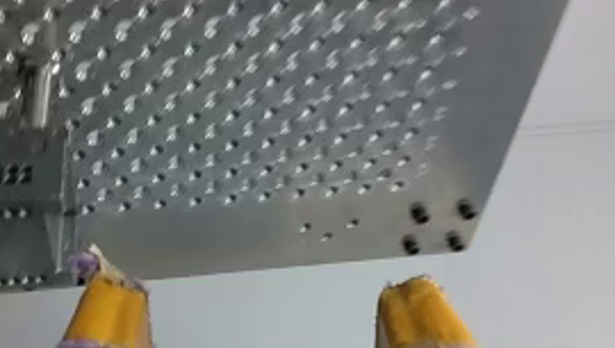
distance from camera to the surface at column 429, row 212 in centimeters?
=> 43.4 centimetres
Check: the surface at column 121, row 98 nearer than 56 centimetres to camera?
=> yes
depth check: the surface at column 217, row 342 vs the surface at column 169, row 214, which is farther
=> the surface at column 217, row 342
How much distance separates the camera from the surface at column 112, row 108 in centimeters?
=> 33.1 centimetres
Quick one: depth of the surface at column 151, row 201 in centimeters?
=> 37.9 centimetres
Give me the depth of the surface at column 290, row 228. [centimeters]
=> 41.9 centimetres
